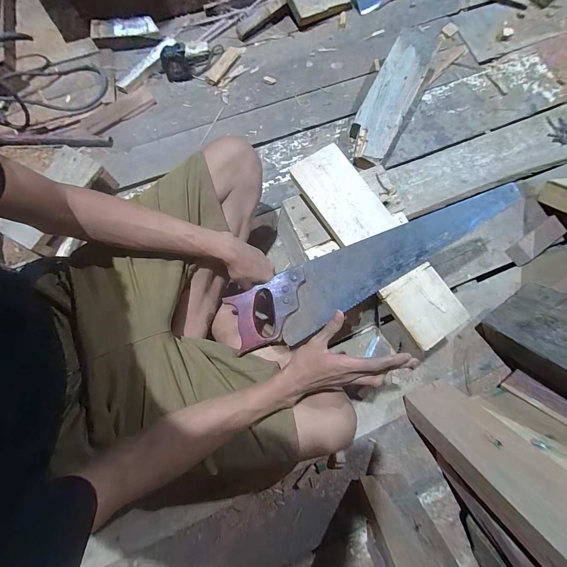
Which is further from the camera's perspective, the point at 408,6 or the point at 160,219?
the point at 408,6

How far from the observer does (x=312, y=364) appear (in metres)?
0.39

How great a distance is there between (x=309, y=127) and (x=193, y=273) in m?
0.51

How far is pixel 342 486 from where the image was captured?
526 millimetres

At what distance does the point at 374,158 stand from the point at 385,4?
0.55m

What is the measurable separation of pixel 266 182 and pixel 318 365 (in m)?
0.47

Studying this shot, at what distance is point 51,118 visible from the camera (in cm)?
69.2

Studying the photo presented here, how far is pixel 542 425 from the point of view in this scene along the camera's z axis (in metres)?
0.47

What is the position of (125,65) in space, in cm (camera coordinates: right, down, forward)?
(-42.0, -58.0, 74.0)

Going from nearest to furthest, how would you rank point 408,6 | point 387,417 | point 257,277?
point 257,277, point 387,417, point 408,6

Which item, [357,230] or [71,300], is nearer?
[71,300]

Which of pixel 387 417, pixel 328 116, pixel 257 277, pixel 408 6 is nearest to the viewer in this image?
pixel 257 277

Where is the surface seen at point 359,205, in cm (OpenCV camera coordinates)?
(13.7, -14.0, 50.1)

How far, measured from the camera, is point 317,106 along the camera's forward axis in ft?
2.41

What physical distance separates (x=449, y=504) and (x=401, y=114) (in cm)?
83.4

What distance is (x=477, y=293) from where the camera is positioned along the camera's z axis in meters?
0.65

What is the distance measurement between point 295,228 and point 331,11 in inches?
28.33

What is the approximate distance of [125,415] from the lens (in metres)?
0.36

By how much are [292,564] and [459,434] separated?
37.7cm

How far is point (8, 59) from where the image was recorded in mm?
695

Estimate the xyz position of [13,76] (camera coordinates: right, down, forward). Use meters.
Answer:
(-0.678, -0.520, 0.699)

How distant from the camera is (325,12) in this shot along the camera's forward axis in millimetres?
776

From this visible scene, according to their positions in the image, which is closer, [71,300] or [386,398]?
[71,300]
